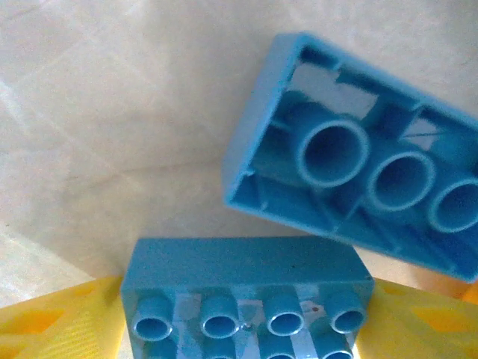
- From the camera, which is not to the right of the other, the hollow-side-up blue brick at (351, 161) or the studs-up blue brick at (246, 269)?
- the studs-up blue brick
- Which side edge of the image does the hollow-side-up blue brick at (351, 161) manage to be nearer to than the studs-up blue brick at (246, 269), right or left?
- right
- If the photo were rotated 90 degrees clockwise, which would be further right: the hollow-side-up blue brick at (351, 161) or the studs-up blue brick at (246, 269)?
- the hollow-side-up blue brick
- If you spun the picture half a turn, which of the studs-up blue brick at (246, 269) or the hollow-side-up blue brick at (351, 161) would sit lower in the frame?
- the hollow-side-up blue brick
